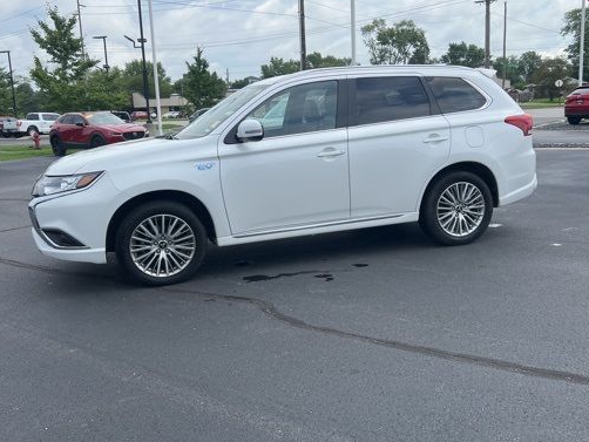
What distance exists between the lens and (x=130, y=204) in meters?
5.87

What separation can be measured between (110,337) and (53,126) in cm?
2236

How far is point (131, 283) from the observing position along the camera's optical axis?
6.11 metres

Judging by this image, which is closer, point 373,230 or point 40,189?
point 40,189

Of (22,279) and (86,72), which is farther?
(86,72)

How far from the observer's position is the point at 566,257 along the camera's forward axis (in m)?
6.41

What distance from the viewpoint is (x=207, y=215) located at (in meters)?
6.10

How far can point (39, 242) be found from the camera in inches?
237

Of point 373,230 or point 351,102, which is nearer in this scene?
point 351,102

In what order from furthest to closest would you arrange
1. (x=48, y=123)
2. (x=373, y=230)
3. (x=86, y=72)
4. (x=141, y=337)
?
(x=48, y=123) → (x=86, y=72) → (x=373, y=230) → (x=141, y=337)

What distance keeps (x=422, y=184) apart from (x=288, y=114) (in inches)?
63.4

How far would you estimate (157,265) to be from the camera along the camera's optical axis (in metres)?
5.93

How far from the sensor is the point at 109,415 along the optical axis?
3562 mm

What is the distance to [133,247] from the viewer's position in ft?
19.2

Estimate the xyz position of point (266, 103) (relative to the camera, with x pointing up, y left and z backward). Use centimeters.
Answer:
(114, 27, -626)

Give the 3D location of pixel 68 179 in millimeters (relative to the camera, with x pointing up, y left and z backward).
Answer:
(368, 2025, -5746)

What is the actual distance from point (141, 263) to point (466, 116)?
3.71 m

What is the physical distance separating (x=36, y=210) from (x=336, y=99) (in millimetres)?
3054

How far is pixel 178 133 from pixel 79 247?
5.72ft

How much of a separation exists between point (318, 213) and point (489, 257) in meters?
1.79

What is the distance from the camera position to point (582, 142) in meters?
18.7

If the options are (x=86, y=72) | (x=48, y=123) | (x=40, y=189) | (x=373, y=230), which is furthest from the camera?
(x=48, y=123)

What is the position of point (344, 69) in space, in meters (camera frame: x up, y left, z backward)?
(1.57, -0.52, -6.68)
